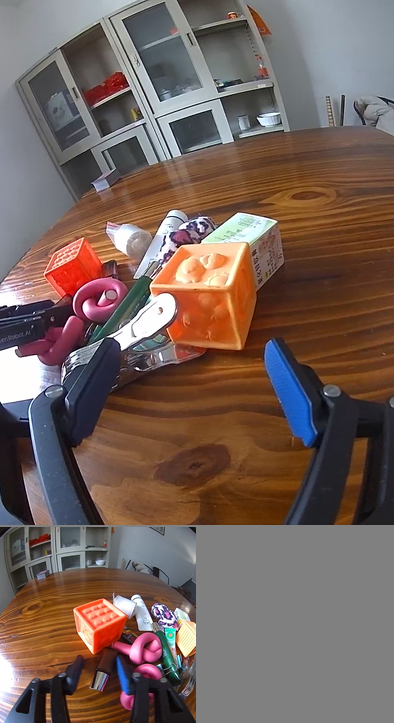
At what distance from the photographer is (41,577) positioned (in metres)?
0.420

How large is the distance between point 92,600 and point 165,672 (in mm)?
200

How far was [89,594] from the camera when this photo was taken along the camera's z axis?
0.235 m

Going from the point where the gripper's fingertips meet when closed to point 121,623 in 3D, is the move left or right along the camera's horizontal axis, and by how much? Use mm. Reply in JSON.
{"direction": "right", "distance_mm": 25}

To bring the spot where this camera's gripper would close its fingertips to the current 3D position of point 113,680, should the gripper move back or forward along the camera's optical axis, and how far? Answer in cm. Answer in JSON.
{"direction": "back", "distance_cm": 3.4}

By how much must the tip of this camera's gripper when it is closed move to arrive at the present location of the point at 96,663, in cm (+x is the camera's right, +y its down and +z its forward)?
(-0.5, 0.2, -1.8)

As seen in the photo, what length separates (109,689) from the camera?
0.085 meters

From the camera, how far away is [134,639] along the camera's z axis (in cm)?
12.6

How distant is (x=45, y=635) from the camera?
5.35 inches

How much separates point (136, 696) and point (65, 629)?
13.7 cm

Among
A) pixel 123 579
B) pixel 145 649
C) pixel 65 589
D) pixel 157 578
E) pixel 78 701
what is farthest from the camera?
pixel 157 578

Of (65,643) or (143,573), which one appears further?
(143,573)

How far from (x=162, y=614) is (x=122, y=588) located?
163 millimetres

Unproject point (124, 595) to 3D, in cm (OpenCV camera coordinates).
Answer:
(7.3, -8.4, 24.3)

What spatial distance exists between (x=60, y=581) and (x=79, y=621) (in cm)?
31.4

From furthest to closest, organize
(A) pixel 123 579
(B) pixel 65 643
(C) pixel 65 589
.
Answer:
(A) pixel 123 579 > (C) pixel 65 589 > (B) pixel 65 643

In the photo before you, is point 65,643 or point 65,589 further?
point 65,589

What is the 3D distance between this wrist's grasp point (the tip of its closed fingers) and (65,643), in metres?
0.054

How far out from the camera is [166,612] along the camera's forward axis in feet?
0.486

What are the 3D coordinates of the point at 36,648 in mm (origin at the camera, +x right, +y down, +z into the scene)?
(-95, 34, 118)

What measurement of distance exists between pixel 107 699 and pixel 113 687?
16 mm

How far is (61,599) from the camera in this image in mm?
216

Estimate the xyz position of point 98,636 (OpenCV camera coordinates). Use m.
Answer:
(0.000, 0.011, 0.093)

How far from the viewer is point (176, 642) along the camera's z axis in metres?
0.131

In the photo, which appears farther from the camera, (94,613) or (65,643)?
(65,643)

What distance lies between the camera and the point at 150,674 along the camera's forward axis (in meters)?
0.082

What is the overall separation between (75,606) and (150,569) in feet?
7.550
